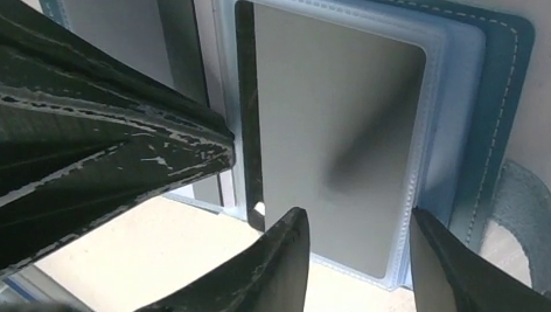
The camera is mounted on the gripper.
What is the depth value of the thin pale grey card @ (334, 141)? Give it in mm. Leave out the unit.
=> 149
What is the depth value of the snap-tab @ (532, 212)? Give it in mm. Leave out the unit.
=> 130
What is the depth value of pixel (102, 67)? Give it in mm. Leave out the unit.
=> 134
What is the depth value of pixel (203, 52)? Give it in mm. Leave out the unit.
=> 158
